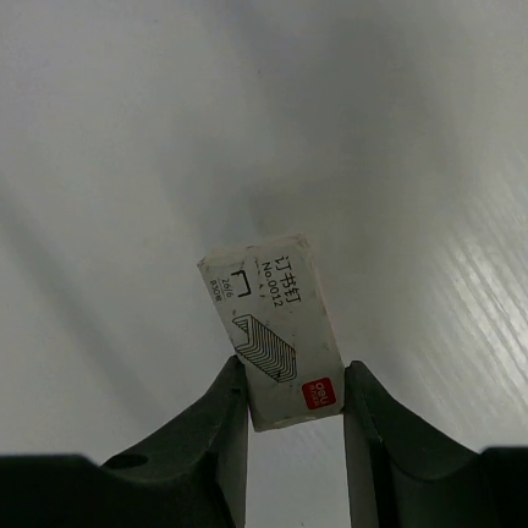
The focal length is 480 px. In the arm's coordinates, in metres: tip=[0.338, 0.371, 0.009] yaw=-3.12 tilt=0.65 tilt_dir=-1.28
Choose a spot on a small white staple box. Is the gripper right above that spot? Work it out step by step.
Small white staple box: at (273, 328)
Going straight down, the gripper lands at: (299, 369)
Gap right in the picture ≈ -0.005 m
Gap up in the picture ≈ 0.017 m
Picture right, in the arm's axes = (cos(yaw), sin(yaw)) = (cos(-3.12), sin(-3.12)) = (-1.000, -0.022)
Picture up, in the arm's axes = (-sin(yaw), cos(yaw)) = (0.022, -1.000)
Move = gap right × picture right + gap up × picture up = -0.005 × (-1.000, -0.022) + 0.017 × (0.022, -1.000) = (0.005, -0.017) m
New position = tip + move = (0.338, 0.371) + (0.005, -0.017) = (0.343, 0.354) m
Distance to move = √(0.005² + (-0.017)²) = 0.018 m
Lined up (within 0.02 m)? 0.018 < 0.02, so yes
